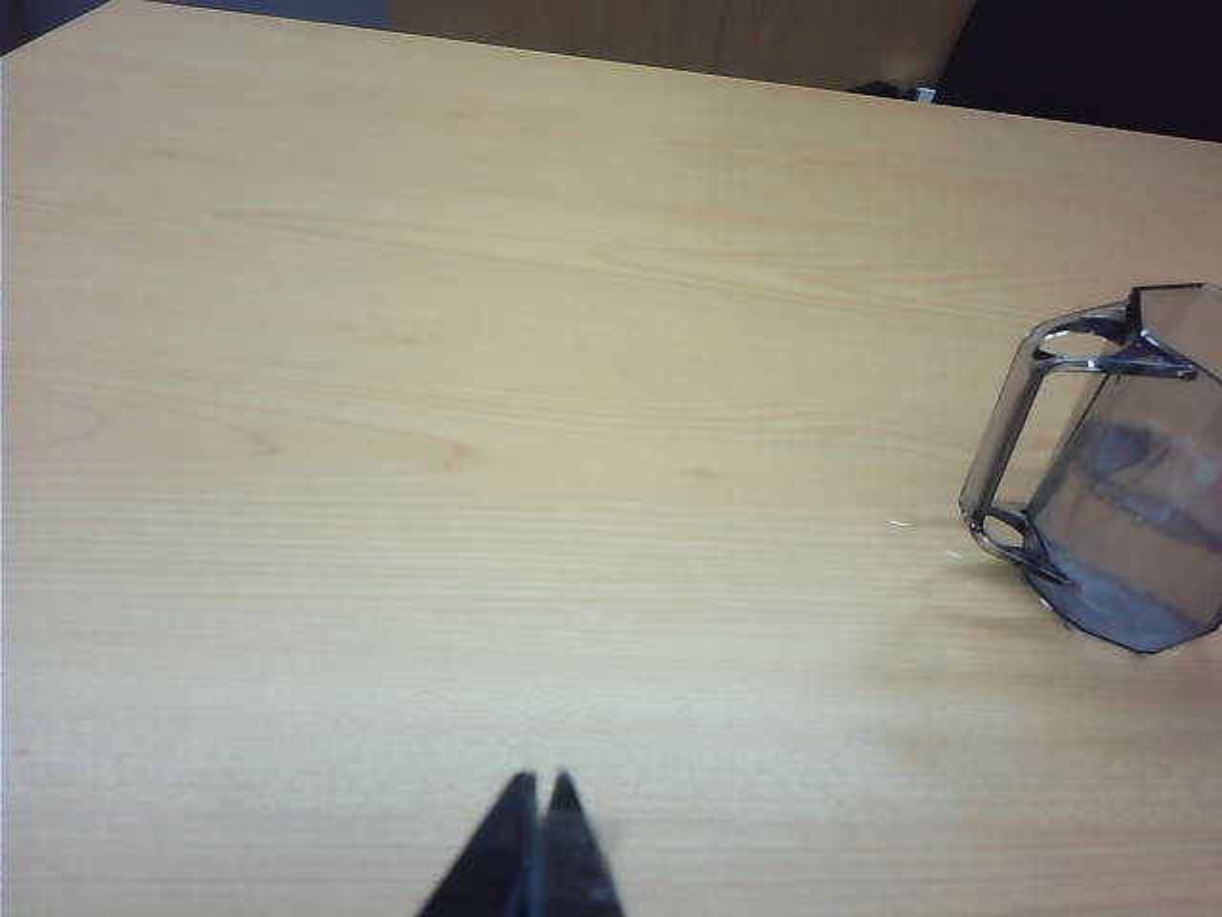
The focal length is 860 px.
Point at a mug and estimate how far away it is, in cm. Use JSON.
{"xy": [1114, 539], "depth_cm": 27.4}
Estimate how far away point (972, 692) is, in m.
0.272
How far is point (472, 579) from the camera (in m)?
0.281
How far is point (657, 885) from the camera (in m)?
0.212
